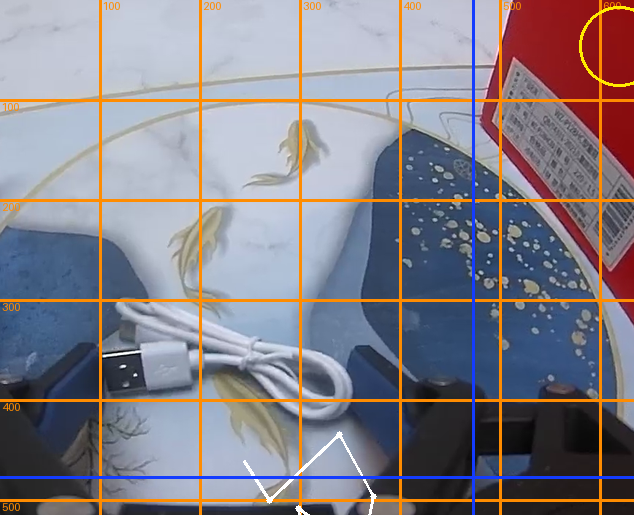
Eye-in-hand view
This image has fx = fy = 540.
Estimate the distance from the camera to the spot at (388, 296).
19.2 centimeters
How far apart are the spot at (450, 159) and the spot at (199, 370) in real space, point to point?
15.1 centimeters
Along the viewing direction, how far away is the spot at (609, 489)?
6.0 centimeters
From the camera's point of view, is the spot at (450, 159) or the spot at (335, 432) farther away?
the spot at (450, 159)
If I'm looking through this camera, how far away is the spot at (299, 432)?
15.6 centimeters
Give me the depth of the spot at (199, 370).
16.3 centimeters
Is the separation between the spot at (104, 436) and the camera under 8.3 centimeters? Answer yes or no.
no
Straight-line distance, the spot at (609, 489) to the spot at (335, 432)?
10.4 centimeters
